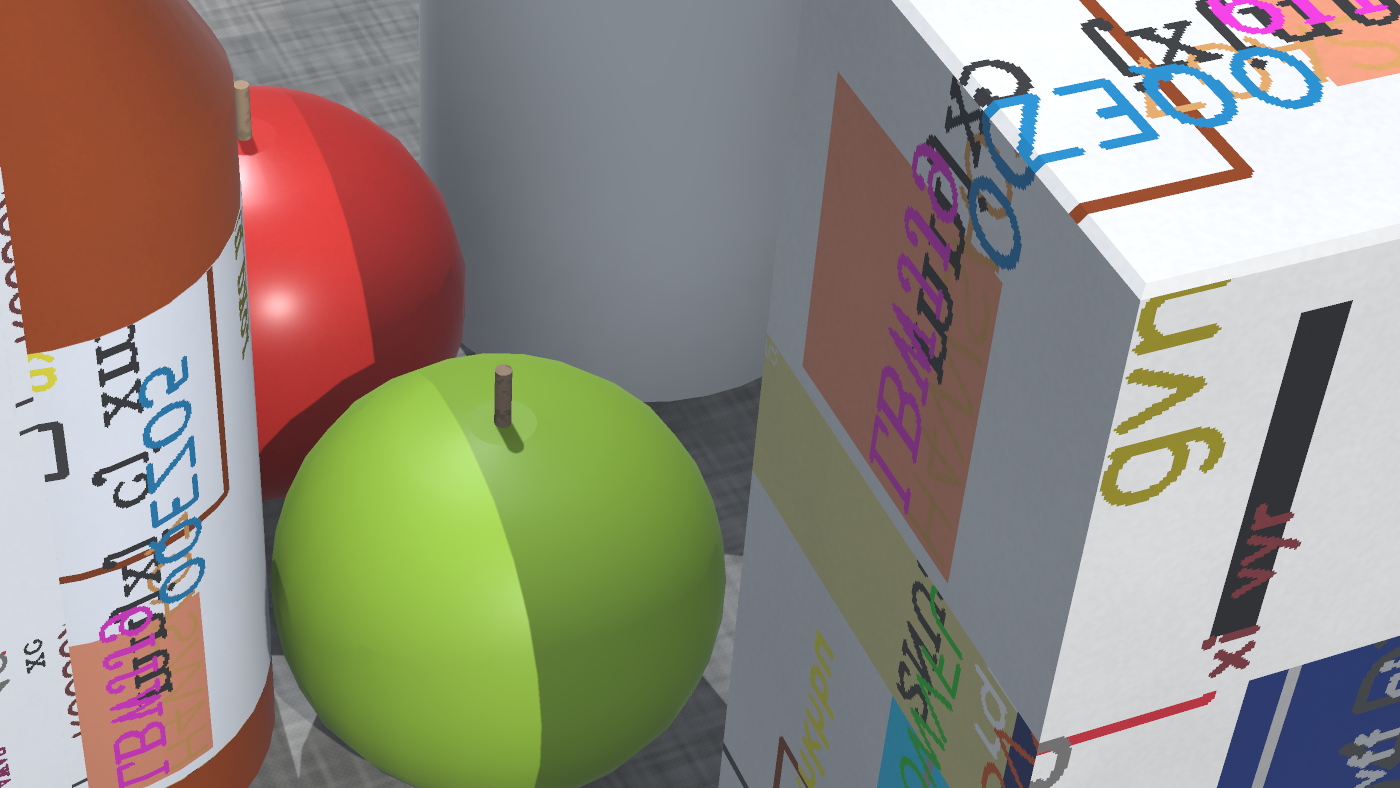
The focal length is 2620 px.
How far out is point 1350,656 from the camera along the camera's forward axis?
23.4 centimetres

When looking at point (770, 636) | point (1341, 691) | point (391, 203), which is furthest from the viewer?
point (391, 203)

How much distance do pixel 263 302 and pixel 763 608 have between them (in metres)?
0.16

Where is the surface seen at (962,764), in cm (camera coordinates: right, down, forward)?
(2.4, 3.4, 23.9)

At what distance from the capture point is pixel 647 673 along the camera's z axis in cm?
38.1

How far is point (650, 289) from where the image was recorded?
466mm

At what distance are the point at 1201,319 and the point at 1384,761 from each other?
73 mm

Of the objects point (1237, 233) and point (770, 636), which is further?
point (770, 636)

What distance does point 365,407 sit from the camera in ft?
1.29

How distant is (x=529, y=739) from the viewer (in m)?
0.38

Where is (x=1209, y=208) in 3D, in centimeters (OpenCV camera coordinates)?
(3.8, -1.4, 19.7)

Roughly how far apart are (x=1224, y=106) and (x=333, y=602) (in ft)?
0.66

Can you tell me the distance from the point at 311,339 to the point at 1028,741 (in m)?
0.22

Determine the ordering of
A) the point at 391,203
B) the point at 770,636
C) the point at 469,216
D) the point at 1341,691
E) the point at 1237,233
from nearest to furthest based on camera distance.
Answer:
the point at 1237,233
the point at 1341,691
the point at 770,636
the point at 391,203
the point at 469,216

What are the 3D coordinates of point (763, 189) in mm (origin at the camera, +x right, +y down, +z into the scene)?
(11, -36, 459)

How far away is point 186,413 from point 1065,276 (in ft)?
0.59

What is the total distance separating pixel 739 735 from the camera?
29.6 centimetres

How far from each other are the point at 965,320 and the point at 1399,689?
0.06m

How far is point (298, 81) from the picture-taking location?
55.2 centimetres

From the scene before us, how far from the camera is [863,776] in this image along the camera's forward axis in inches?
10.33

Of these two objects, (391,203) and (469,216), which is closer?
(391,203)

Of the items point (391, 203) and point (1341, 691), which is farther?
point (391, 203)

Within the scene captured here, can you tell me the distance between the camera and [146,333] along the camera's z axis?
0.34 meters
